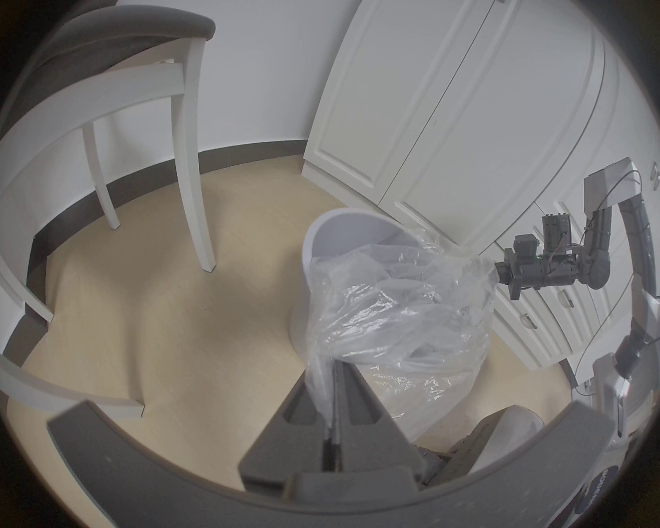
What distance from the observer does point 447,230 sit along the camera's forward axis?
0.537 meters

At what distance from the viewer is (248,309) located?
351mm

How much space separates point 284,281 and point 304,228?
0.694 feet

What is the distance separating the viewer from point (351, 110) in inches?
19.67

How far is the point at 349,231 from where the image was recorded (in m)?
0.285

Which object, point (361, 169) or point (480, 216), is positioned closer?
point (480, 216)

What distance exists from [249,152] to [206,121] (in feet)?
0.846

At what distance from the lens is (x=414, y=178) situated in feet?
1.705

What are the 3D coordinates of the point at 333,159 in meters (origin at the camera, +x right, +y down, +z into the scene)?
(0.014, -0.421, 0.648)

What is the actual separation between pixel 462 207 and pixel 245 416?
2.491 feet

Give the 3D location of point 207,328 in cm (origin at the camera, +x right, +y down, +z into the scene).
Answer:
(-24.0, 12.4, 29.6)

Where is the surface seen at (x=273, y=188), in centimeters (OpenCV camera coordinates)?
(-22.0, -30.1, 65.1)

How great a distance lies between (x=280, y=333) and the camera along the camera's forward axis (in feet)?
1.134

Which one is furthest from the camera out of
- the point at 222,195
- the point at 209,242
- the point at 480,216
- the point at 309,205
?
the point at 309,205

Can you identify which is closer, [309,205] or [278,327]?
[278,327]

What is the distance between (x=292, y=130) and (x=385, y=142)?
0.542 m

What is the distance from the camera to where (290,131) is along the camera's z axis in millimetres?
768

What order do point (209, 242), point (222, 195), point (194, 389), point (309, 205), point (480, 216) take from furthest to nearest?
point (309, 205)
point (222, 195)
point (480, 216)
point (209, 242)
point (194, 389)

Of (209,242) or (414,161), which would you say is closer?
(209,242)

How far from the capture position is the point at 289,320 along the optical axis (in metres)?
0.370

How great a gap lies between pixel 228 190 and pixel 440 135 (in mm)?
718

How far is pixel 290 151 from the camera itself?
87.1 centimetres

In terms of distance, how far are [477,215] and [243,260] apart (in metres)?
0.699
